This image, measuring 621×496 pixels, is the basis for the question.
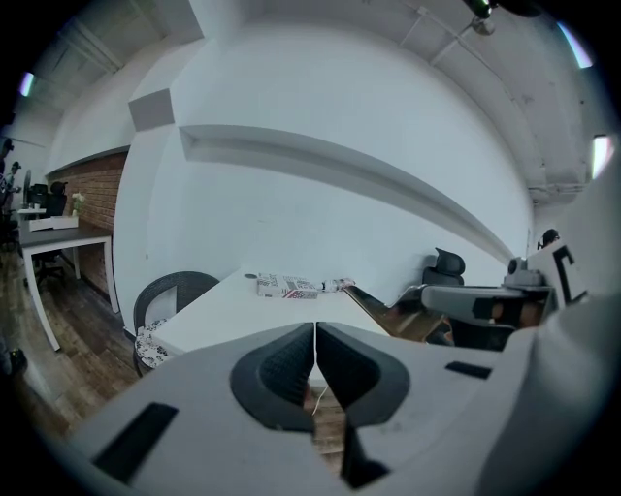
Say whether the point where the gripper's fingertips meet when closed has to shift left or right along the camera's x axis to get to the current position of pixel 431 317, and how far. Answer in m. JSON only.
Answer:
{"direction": "right", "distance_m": 0.131}

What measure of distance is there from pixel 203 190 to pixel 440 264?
1549mm

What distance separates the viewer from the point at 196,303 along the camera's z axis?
369 millimetres

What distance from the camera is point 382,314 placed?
0.549ft

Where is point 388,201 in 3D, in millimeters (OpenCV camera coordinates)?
(485, -296, 843)

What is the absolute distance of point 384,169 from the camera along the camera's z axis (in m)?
0.719

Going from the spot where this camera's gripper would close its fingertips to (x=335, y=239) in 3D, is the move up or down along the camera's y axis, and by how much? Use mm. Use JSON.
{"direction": "up", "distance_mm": 98}

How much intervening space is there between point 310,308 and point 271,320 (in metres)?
0.173

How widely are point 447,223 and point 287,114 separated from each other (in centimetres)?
135.2

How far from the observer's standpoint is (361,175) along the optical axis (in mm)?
806

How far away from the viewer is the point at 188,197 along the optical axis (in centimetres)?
69.6

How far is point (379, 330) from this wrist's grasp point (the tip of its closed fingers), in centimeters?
48.0

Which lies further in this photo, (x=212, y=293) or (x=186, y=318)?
(x=212, y=293)

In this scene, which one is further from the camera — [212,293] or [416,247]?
[416,247]

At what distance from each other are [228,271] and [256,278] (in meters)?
0.222

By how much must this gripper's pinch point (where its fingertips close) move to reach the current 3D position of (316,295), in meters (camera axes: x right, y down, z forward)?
(0.013, 0.162, 0.519)

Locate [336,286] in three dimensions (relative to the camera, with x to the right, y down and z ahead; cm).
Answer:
(12.7, 20.4, 75.0)

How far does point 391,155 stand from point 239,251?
3.236 feet

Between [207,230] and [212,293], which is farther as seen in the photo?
[207,230]

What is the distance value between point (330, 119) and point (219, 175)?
2.206ft

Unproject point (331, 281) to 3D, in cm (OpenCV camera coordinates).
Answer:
(10.3, 18.0, 76.0)

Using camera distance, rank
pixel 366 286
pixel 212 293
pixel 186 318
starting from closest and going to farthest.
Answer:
pixel 186 318, pixel 212 293, pixel 366 286

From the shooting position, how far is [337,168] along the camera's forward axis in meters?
0.784

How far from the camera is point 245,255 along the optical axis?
0.777 metres

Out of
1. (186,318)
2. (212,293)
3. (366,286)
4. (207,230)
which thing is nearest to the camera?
(186,318)

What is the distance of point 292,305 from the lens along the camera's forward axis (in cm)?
53.4

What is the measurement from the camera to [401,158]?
0.659 meters
